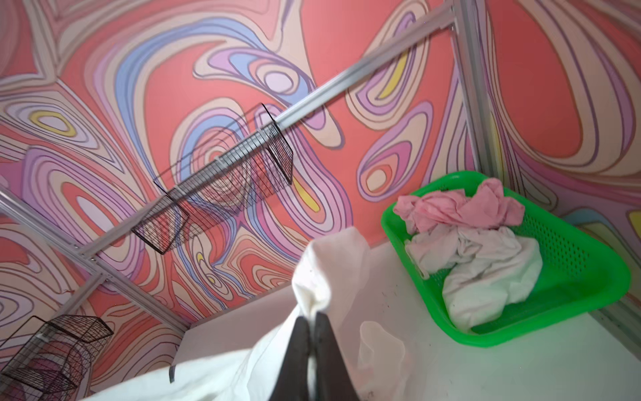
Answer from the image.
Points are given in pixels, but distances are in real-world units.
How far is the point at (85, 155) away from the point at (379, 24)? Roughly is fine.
32 in
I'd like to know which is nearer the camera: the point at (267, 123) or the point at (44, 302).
the point at (267, 123)
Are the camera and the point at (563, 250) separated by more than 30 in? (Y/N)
N
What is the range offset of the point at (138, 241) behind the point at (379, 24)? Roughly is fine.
11 in
